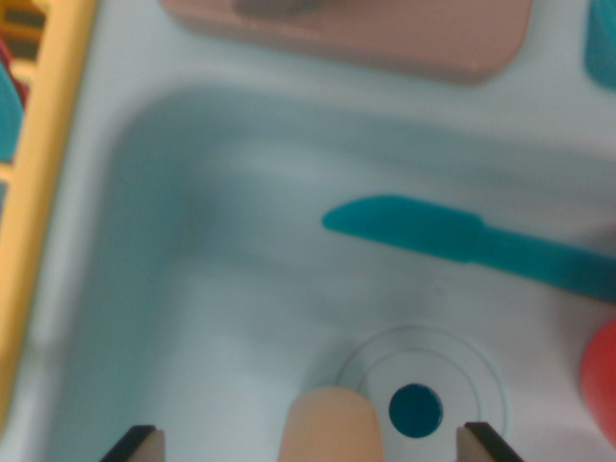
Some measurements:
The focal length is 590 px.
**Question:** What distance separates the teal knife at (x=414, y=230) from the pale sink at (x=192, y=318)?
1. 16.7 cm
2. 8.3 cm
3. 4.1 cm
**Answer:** 2

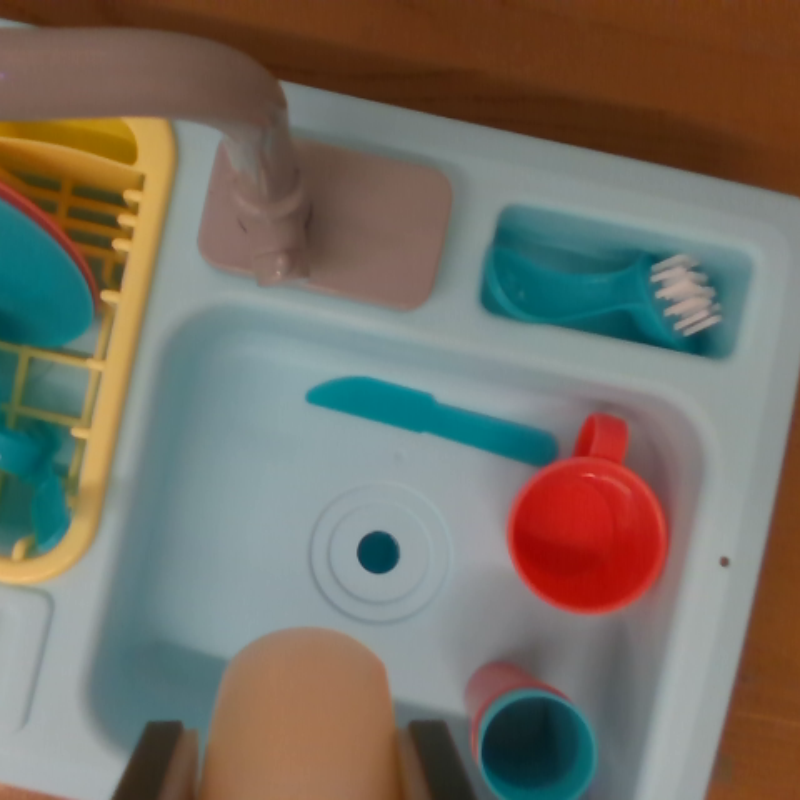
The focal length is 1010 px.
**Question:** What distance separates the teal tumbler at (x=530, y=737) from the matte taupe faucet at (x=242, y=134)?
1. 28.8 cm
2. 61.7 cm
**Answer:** 1

